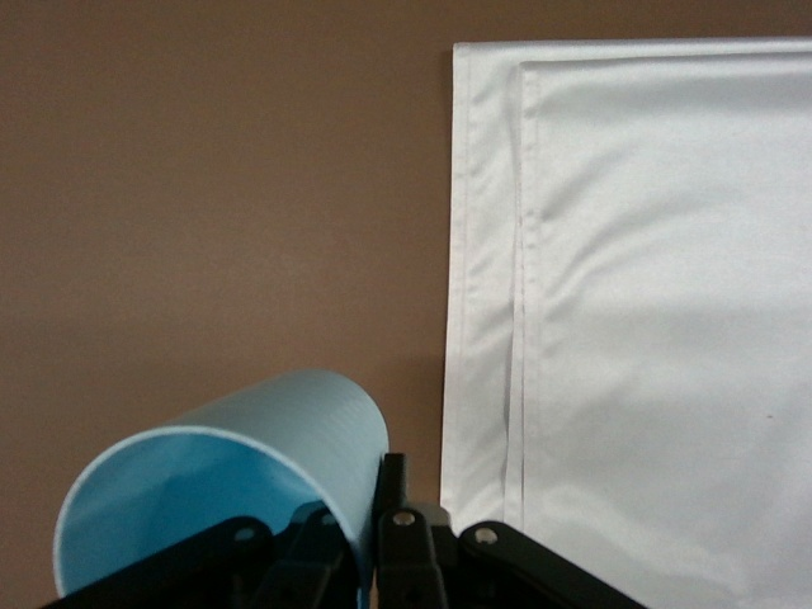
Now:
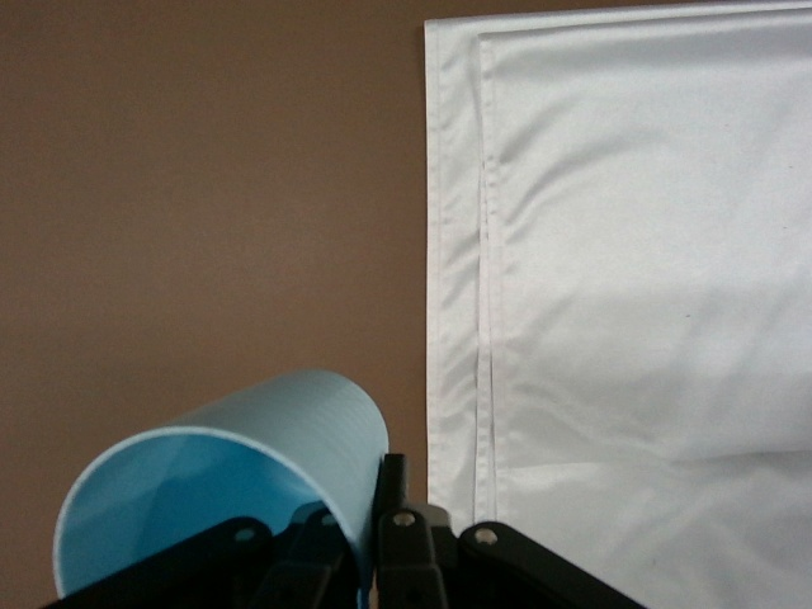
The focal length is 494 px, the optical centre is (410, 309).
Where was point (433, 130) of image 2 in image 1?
[459, 176]
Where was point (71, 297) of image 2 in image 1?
out of view
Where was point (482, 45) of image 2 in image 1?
[525, 76]
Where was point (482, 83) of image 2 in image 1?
[523, 121]
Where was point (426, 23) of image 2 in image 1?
[456, 47]
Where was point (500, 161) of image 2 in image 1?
[541, 217]
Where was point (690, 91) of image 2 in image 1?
[777, 143]
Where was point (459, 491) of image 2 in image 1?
out of view
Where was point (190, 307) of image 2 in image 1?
[150, 378]
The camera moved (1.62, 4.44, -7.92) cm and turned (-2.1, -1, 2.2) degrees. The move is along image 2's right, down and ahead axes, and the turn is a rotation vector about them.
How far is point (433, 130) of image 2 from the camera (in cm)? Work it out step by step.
Same point in image 1: (459, 176)
Lens distortion: small
Corrected for the turn = (459, 176) rotated by (2.1, 1, -2.2) degrees = (463, 154)
Parallax in x = 463 − 433 = 30 px
Pixels from centre = 463 − 410 = 53 px
Depth = (focal length × move right − pixels from centre × move ahead) ÷ parallax = (494 × 1.62 − 53 × (-7.92)) ÷ 30 = (800.28 − (-419.76)) ÷ 30 = 1220.04 ÷ 30 = 40.7 cm
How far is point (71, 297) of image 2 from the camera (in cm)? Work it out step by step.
Same point in image 1: out of view, so can't triangulate
Depth ≈ 43.5 cm
